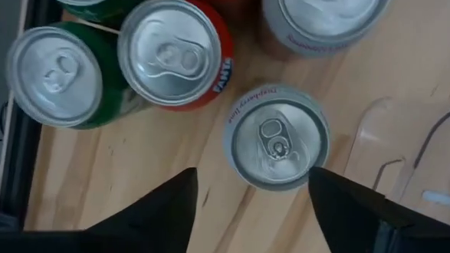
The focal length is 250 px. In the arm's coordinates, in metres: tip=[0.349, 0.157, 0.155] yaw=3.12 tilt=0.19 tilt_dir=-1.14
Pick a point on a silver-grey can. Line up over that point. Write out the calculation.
Silver-grey can: at (277, 138)
Where the gripper would land: (250, 160)
Error right in the image ≈ 0.014 m
Error up in the image ≈ 0.013 m
Image right, in the arm's axes = (cos(yaw), sin(yaw)) = (cos(3.12), sin(3.12)) = (-1.000, 0.022)
Image up, in the arm's axes = (-sin(yaw), cos(yaw)) = (-0.022, -1.000)
Move = error right × image right + error up × image up = 0.014 × (-1.000, 0.022) + 0.013 × (-0.022, -1.000) = (-0.014, -0.013) m
Goal = tip + move = (0.349, 0.157) + (-0.014, -0.013) = (0.335, 0.144) m
Distance to move = √((-0.014)² + (-0.013)²) = 0.019 m
Already lined up (within 0.02 m)? 0.019 < 0.02, so yes
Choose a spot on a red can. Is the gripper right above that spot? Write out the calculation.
Red can: at (172, 52)
Where the gripper would land: (250, 160)
Error right in the image ≈ -0.041 m
Error up in the image ≈ 0.058 m
Image right, in the arm's axes = (cos(yaw), sin(yaw)) = (cos(3.12), sin(3.12)) = (-1.000, 0.022)
Image up, in the arm's axes = (-sin(yaw), cos(yaw)) = (-0.022, -1.000)
Move = error right × image right + error up × image up = -0.041 × (-1.000, 0.022) + 0.058 × (-0.022, -1.000) = (0.040, -0.059) m
Goal = tip + move = (0.349, 0.157) + (0.040, -0.059) = (0.389, 0.098) m
Distance to move = √(0.040² + (-0.059)²) = 0.071 m
Lined up (within 0.02 m)? 0.071 ≥ 0.02, so no
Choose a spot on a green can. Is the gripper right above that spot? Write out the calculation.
Green can: at (57, 75)
Where the gripper would land: (250, 160)
Error right in the image ≈ -0.107 m
Error up in the image ≈ 0.048 m
Image right, in the arm's axes = (cos(yaw), sin(yaw)) = (cos(3.12), sin(3.12)) = (-1.000, 0.022)
Image up, in the arm's axes = (-sin(yaw), cos(yaw)) = (-0.022, -1.000)
Move = error right × image right + error up × image up = -0.107 × (-1.000, 0.022) + 0.048 × (-0.022, -1.000) = (0.106, -0.050) m
Goal = tip + move = (0.349, 0.157) + (0.106, -0.050) = (0.455, 0.107) m
Distance to move = √(0.106² + (-0.050)²) = 0.117 m
Lined up (within 0.02 m)? 0.117 ≥ 0.02, so no
